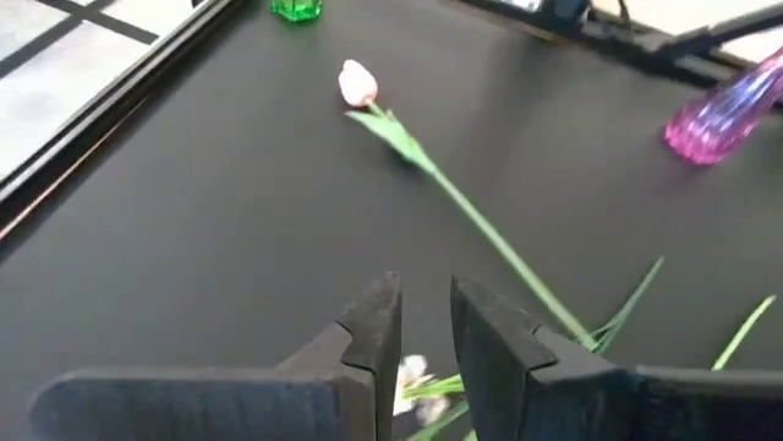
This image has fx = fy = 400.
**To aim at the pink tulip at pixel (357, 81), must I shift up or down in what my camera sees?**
up

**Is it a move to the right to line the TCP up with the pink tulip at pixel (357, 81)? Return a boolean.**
false

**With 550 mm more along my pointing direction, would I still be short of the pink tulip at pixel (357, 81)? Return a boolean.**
false

